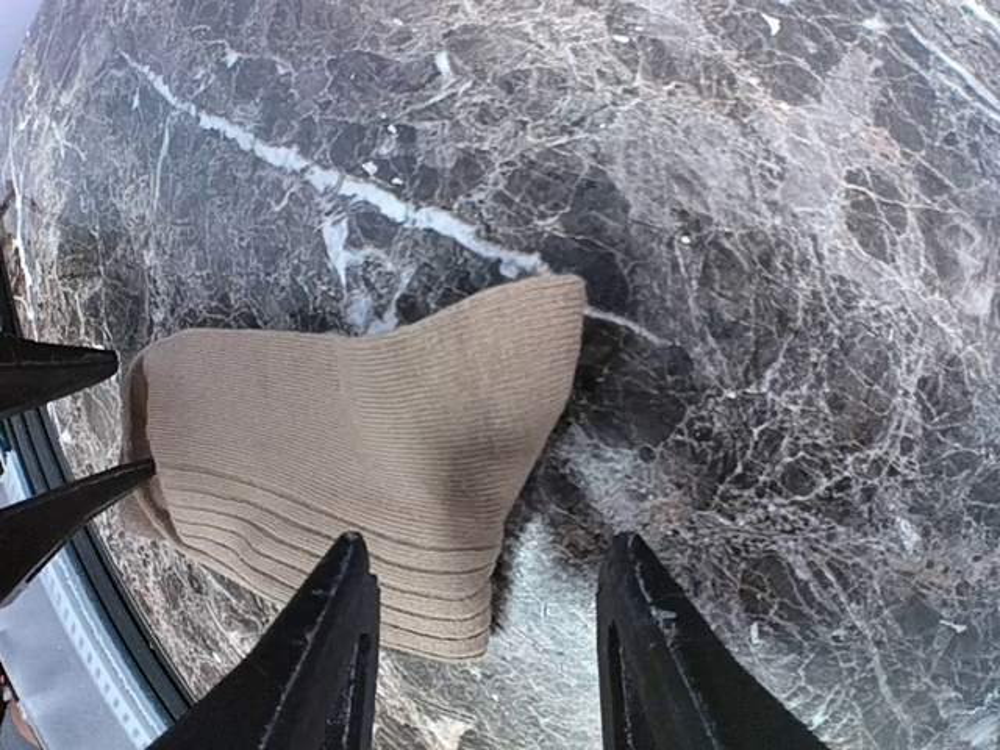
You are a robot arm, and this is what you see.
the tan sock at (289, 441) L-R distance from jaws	5.1 cm to the left.
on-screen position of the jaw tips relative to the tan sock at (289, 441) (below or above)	Below.
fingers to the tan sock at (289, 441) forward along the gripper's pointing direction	4.7 cm.
